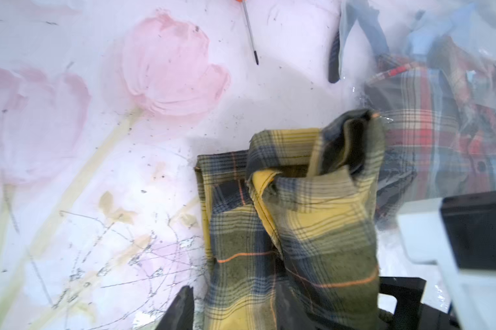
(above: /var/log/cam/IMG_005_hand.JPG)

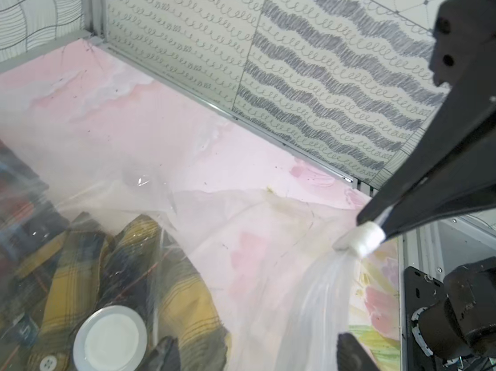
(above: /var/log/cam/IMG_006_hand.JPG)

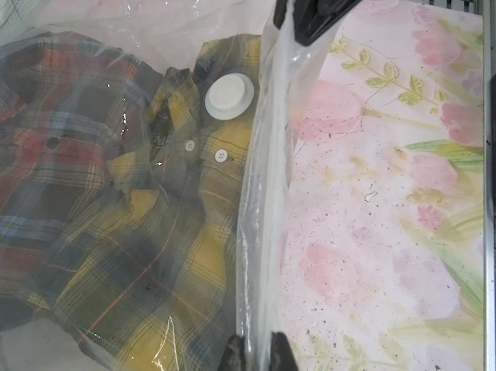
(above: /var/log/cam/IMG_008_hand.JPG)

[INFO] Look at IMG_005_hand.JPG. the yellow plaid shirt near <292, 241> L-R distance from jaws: 3.9 cm to the right
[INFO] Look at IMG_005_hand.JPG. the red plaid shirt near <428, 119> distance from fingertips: 32.6 cm
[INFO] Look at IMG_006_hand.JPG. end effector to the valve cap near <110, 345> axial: 8.7 cm
